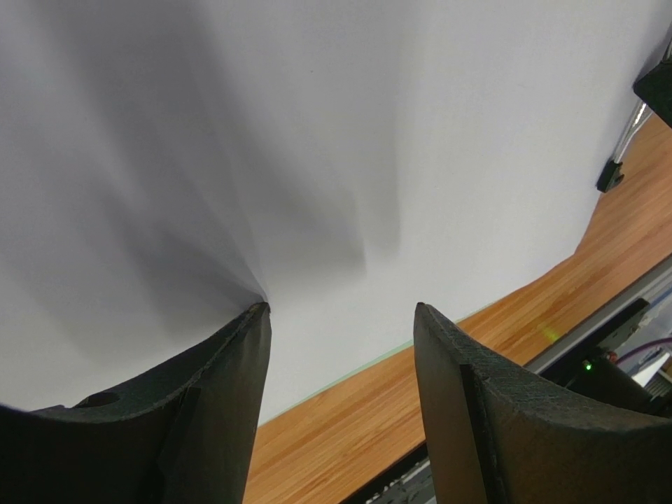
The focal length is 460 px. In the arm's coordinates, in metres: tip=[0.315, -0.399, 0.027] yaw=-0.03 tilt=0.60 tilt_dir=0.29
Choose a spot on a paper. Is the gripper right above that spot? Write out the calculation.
Paper: pixel (203, 137)
Where the gripper would land: (317, 288)
Error right in the picture ≈ -0.030 m
Error up in the picture ≈ 0.065 m
Picture right, in the arm's axes = (cos(yaw), sin(yaw)) = (cos(-0.03), sin(-0.03)) = (1.000, -0.030)
Picture up, in the arm's axes = (-sin(yaw), cos(yaw)) = (0.030, 1.000)
Move = error right × picture right + error up × picture up = -0.030 × (1.000, -0.030) + 0.065 × (0.030, 1.000) = (-0.028, 0.066) m
Target = tip + move = (0.315, -0.399) + (-0.028, 0.066) = (0.287, -0.333) m
Length of the move = √((-0.028)² + 0.066²) = 0.072 m
Lined up (within 0.02 m)? 0.072 ≥ 0.02, so no
